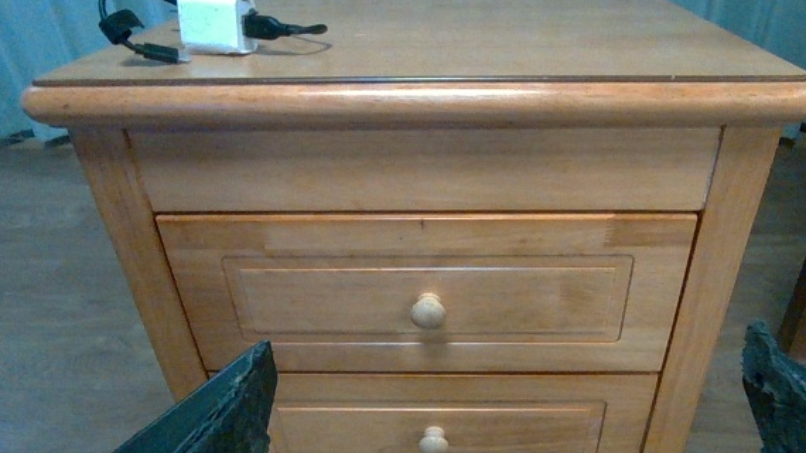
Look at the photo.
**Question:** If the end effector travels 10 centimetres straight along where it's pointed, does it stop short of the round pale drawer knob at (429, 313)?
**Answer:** yes

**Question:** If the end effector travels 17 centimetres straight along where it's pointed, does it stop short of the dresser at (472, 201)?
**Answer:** yes

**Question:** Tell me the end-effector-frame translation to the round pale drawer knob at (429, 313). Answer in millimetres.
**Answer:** left by 26 millimetres / down by 185 millimetres / forward by 245 millimetres

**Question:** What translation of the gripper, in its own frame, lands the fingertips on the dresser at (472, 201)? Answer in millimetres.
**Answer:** right by 4 millimetres / down by 104 millimetres / forward by 261 millimetres

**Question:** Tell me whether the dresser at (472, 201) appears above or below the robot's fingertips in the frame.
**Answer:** above

